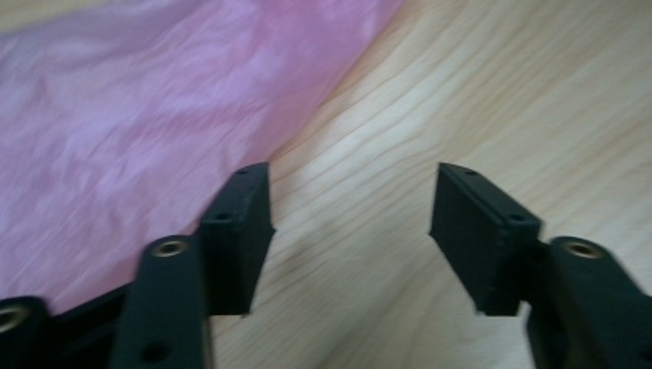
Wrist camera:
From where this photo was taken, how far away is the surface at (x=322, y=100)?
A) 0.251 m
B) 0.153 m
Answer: B
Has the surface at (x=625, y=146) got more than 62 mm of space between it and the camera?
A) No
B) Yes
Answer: B
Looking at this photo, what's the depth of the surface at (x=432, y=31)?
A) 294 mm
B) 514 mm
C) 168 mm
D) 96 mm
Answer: C
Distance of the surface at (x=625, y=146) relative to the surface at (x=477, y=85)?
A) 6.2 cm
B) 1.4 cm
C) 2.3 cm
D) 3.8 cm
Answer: A
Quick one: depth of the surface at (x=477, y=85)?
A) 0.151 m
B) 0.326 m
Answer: A
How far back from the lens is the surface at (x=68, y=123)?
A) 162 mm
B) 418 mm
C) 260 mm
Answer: A
